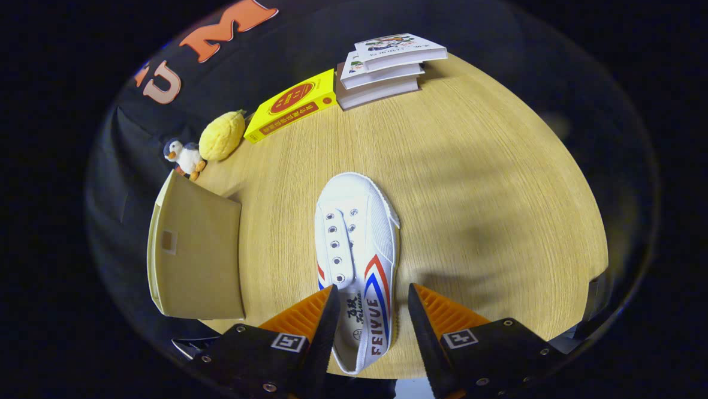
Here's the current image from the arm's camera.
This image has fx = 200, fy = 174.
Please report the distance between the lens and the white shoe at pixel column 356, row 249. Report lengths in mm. 187
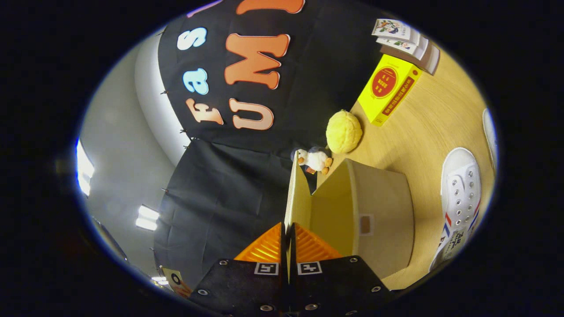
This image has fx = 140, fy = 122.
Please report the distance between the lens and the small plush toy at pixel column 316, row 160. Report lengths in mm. 721
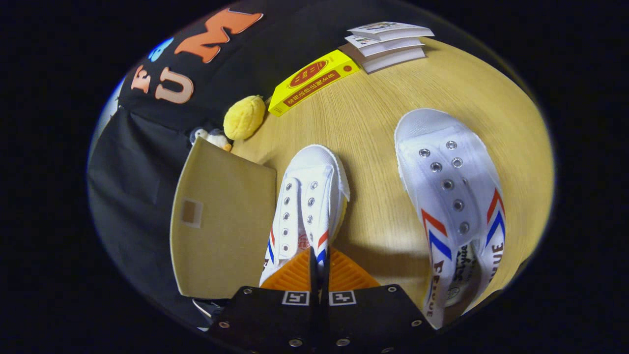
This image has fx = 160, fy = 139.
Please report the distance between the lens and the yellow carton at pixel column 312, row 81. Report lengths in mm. 313
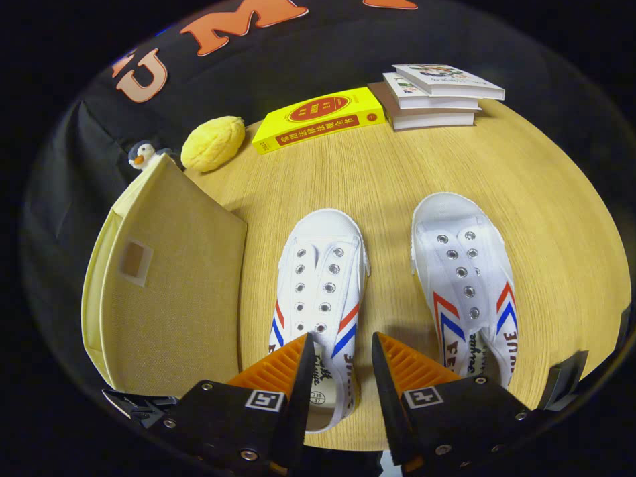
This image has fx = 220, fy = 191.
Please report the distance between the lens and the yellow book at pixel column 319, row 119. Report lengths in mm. 361
